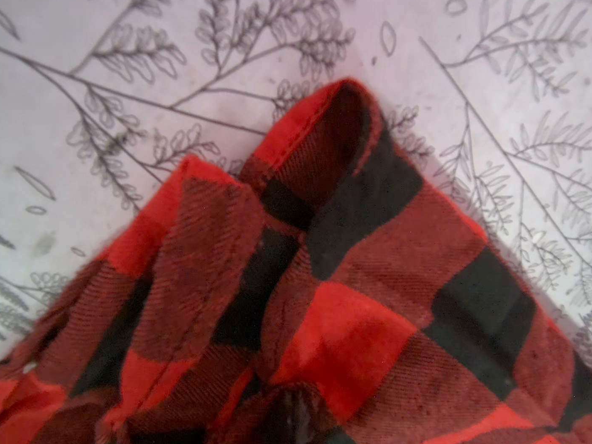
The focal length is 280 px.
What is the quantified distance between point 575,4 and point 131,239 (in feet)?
0.453

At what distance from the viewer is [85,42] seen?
6.1cm

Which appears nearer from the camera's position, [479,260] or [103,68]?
[103,68]

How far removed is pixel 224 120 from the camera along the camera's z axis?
0.235 feet

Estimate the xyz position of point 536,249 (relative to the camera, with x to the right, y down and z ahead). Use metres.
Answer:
(0.100, 0.011, 0.117)

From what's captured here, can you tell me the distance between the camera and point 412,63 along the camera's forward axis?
0.079m

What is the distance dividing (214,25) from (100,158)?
3.9 cm

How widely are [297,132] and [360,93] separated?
0.018 meters

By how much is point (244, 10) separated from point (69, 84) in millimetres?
40

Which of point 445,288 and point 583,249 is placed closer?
point 445,288

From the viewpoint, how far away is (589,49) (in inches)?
3.62

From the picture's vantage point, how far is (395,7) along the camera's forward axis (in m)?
0.074

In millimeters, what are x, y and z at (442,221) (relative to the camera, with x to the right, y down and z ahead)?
(45, 0, 87)

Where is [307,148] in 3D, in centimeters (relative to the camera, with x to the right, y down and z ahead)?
(0.3, -1.7, 7.3)

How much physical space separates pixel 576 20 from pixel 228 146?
109 millimetres

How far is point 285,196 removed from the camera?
7.5 cm

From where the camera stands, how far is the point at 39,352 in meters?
0.073

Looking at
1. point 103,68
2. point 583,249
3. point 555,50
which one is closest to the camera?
point 103,68

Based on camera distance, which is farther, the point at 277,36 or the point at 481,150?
the point at 481,150

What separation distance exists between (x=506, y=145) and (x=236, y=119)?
3.48 inches

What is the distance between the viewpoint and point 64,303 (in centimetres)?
7.2

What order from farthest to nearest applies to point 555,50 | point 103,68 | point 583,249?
point 583,249
point 555,50
point 103,68

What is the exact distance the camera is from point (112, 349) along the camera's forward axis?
0.242 ft
